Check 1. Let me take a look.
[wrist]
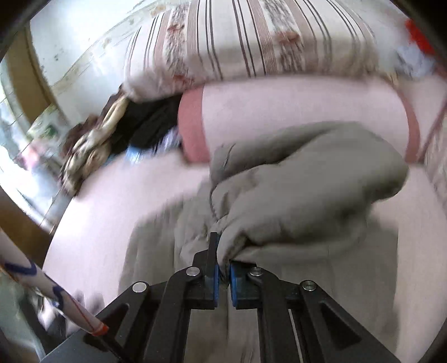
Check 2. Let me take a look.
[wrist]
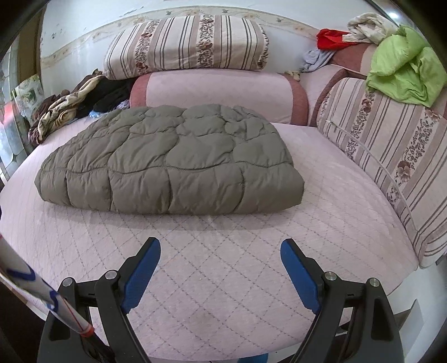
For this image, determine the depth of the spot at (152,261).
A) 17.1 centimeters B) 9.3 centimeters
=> B
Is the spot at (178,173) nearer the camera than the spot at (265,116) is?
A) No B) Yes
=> B
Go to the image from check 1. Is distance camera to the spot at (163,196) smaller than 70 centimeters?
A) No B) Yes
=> B
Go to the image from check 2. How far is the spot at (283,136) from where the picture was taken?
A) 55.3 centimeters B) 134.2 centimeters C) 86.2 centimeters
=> A
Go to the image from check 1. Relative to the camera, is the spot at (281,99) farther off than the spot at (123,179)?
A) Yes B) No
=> B
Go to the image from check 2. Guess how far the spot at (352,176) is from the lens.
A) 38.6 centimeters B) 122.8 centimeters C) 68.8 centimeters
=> A
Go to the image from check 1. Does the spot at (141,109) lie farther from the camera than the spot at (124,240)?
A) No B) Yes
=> B
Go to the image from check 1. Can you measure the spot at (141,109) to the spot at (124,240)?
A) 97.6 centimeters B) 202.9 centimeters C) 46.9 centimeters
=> C
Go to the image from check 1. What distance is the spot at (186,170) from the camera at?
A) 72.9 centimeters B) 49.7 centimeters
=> B
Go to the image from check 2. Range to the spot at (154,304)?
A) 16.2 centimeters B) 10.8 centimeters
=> A
